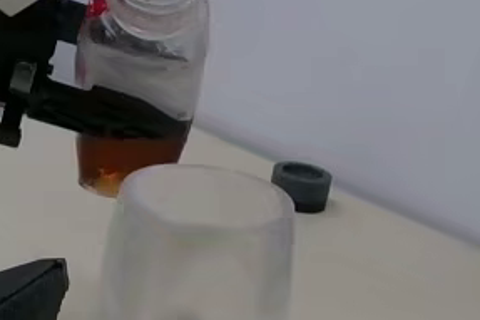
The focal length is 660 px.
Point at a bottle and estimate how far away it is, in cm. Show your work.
Pixel: (142, 37)
Edge pixels: (76, 57), (201, 81)
Span in the image = √((201 − 76)² + (81 − 57)²) = 127 px
Physical span ≈ 6.0 cm
Distance = focal length × physical span / span in the image = 660 × 6.0 / 127 = 31.2 cm
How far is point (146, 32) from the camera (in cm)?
28.9
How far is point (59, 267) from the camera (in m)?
0.100
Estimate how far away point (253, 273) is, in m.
0.224
